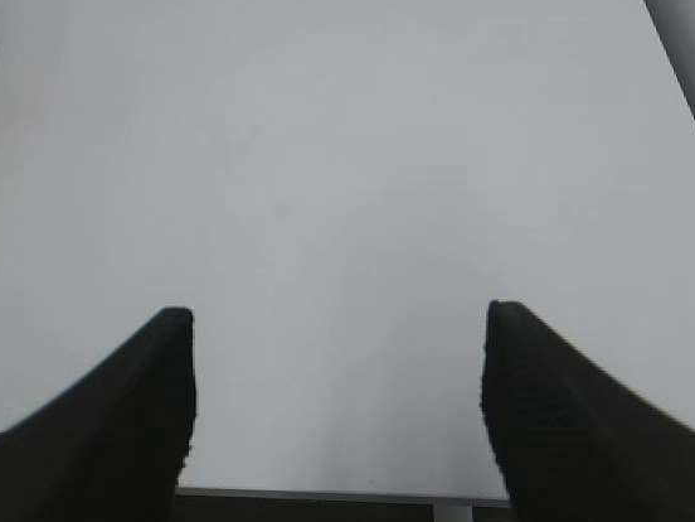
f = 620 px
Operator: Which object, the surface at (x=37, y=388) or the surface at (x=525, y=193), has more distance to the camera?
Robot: The surface at (x=525, y=193).
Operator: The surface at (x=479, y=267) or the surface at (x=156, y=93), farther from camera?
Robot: The surface at (x=156, y=93).
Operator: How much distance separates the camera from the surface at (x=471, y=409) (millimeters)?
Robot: 354 mm.
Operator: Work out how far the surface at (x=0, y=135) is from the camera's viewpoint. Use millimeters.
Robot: 454 mm.
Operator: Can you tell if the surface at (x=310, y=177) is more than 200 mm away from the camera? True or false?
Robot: True.
